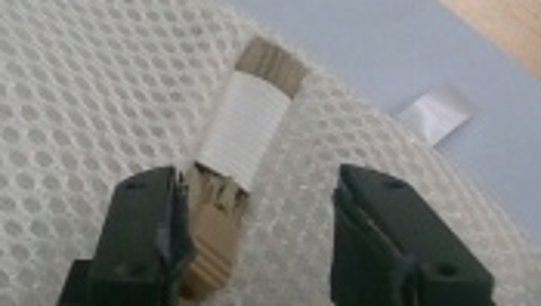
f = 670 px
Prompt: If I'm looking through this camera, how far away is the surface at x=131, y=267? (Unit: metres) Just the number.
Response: 0.073

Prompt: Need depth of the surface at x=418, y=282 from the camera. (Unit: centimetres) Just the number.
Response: 7.5

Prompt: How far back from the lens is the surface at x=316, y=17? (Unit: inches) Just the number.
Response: 6.5

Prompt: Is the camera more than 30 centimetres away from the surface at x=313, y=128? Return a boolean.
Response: false

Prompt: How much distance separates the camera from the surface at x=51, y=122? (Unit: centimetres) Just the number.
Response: 11.6

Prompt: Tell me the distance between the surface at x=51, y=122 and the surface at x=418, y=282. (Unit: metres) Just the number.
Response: 0.072

